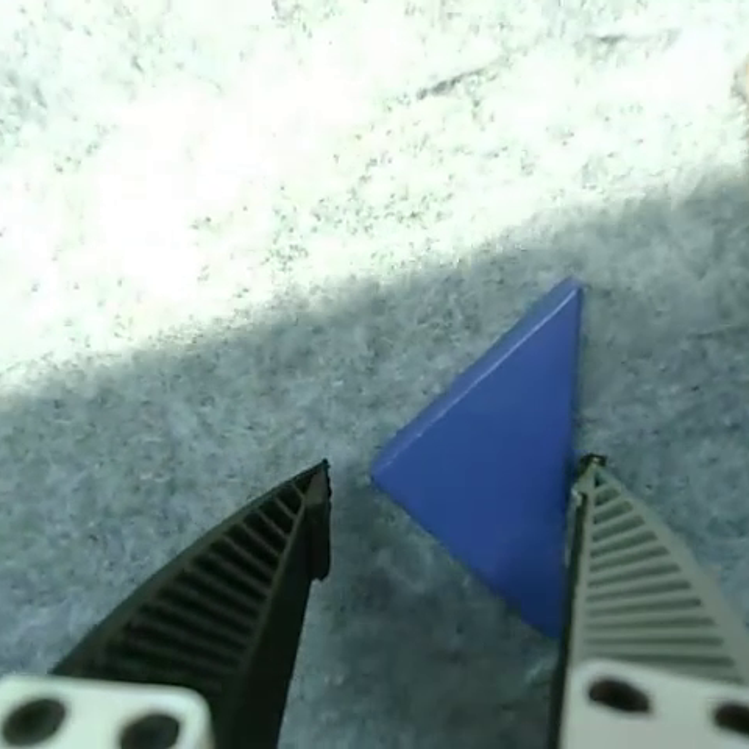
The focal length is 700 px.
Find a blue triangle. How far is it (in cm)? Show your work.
Location: (481, 467)
Edge pixels: (384, 447), (572, 458)
Apparent span = √((572 − 384)² + (458 − 447)²) = 188 px
Actual span ≈ 3.2 cm
Depth = focal length × actual span / apparent span = 700 × 3.2 / 188 = 11.9 cm
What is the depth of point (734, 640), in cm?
8.0
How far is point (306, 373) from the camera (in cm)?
12.6
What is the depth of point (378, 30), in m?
0.108
